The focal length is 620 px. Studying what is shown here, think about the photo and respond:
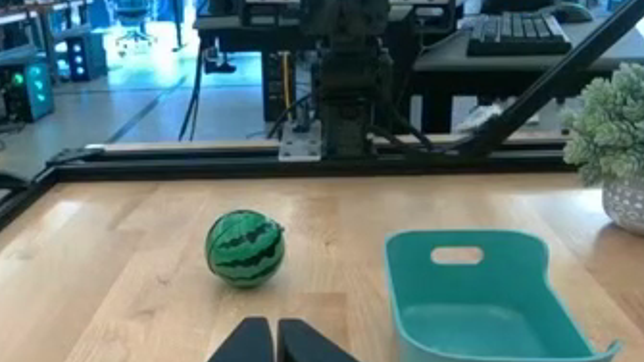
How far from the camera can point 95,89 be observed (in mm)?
5072

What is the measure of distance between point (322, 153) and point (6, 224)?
36.6 centimetres

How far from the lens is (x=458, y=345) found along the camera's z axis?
0.406 metres

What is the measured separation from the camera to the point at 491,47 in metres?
1.129

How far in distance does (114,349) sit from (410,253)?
21.1 cm

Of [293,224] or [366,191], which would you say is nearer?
[293,224]

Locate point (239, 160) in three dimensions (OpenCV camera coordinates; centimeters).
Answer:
(-10.1, -2.4, 74.6)

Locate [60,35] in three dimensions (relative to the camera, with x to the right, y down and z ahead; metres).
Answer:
(-2.044, -1.142, 4.721)

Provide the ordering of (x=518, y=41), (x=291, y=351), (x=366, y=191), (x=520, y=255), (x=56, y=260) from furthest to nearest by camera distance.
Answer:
(x=518, y=41)
(x=366, y=191)
(x=56, y=260)
(x=520, y=255)
(x=291, y=351)

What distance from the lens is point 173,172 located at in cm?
74.6

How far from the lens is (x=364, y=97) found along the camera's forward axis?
0.729m

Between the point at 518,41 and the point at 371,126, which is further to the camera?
the point at 518,41

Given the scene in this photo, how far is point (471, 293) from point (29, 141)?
3.955 m

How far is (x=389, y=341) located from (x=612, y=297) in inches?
6.80

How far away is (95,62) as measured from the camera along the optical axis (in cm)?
491.5

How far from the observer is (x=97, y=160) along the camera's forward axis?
2.590ft

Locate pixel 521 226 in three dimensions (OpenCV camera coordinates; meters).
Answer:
(0.177, 0.043, 0.598)

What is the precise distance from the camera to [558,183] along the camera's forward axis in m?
0.705

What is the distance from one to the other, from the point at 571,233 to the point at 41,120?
14.608ft

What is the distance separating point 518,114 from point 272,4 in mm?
327

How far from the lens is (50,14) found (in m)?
4.655

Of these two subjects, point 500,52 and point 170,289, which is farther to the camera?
point 500,52

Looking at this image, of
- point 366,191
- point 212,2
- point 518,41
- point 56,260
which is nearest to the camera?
point 56,260
